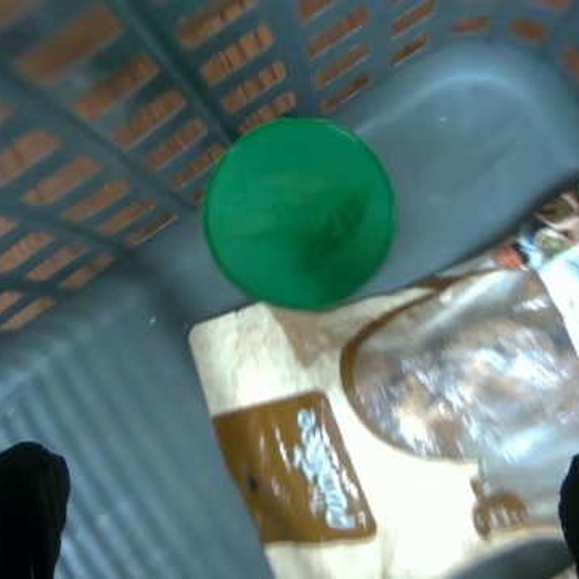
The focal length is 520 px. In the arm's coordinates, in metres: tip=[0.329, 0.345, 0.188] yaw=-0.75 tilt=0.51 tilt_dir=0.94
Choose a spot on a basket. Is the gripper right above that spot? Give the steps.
Basket: pixel (18, 126)
Going straight down, the gripper lands at: (329, 387)
Gap right in the picture ≈ -0.079 m
Gap up in the picture ≈ 0.079 m
Picture right, in the arm's axes = (cos(yaw), sin(yaw)) = (cos(-0.75), sin(-0.75)) = (0.732, -0.682)
Picture up, in the arm's axes = (-sin(yaw), cos(yaw)) = (0.682, 0.732)
Move = gap right × picture right + gap up × picture up = -0.079 × (0.732, -0.682) + 0.079 × (0.682, 0.732) = (-0.004, 0.112) m
New position = tip + move = (0.329, 0.345) + (-0.004, 0.112) = (0.325, 0.457) m
Length of the move = √((-0.004)² + 0.112²) = 0.112 m
Lined up (within 0.02 m)? 0.112 ≥ 0.02, so no
